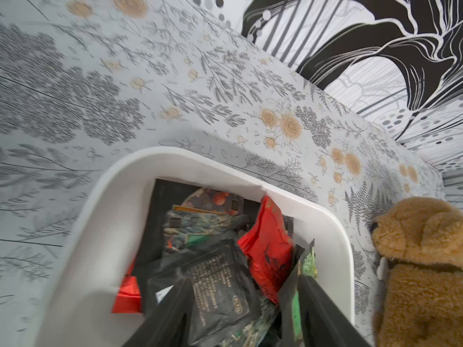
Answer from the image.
**In the camera's view, which way would the plush toy located at 442,310 need to slide to line up with the shiny red sachet located at 266,245: right or left?**
Left

**Exchanging the shiny red sachet located at 266,245 with the plush toy located at 442,310, does the shiny red sachet located at 266,245 travel toward the image's left or right side?**
Right

**If a point cloud filter discards everything beyond a cutoff distance, which of the plush toy located at 442,310 or the shiny red sachet located at 266,245 could survive while the other is cut?**
The shiny red sachet

**If the arm drove the camera straight at either of the shiny red sachet located at 266,245 or the plush toy located at 442,310 at the same speed, which would leave more time to stop before impact?**
The plush toy

